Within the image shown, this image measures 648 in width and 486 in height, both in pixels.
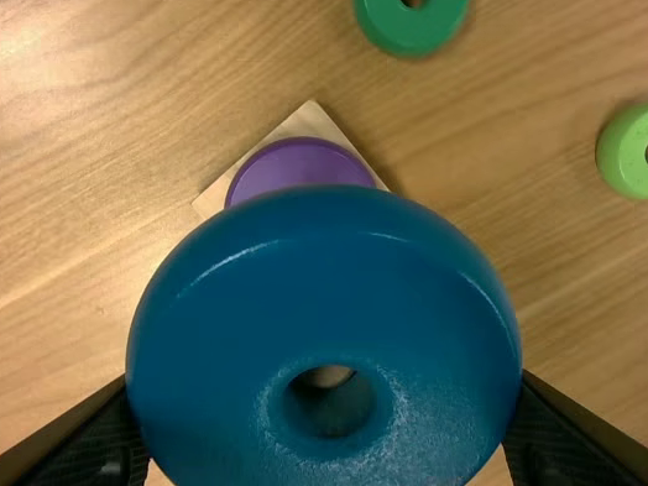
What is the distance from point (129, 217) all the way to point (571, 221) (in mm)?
255

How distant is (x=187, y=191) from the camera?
0.265 m

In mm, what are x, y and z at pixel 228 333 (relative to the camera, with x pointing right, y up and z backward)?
(-14, -13, -70)

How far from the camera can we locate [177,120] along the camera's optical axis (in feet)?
0.838

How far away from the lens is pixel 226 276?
0.068m

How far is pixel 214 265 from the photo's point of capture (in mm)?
68

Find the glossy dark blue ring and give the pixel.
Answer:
[213,338]

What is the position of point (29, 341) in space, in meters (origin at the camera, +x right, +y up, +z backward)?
(-0.171, -0.057, -0.278)

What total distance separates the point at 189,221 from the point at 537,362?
9.09 inches

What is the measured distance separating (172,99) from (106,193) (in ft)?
0.205

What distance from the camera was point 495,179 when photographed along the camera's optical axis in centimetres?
27.6

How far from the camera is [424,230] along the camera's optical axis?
7.1cm

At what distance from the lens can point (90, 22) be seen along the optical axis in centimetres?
24.1

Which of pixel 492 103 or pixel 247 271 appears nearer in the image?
pixel 247 271

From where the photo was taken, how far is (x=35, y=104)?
9.75 inches

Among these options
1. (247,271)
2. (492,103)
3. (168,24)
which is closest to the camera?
(247,271)
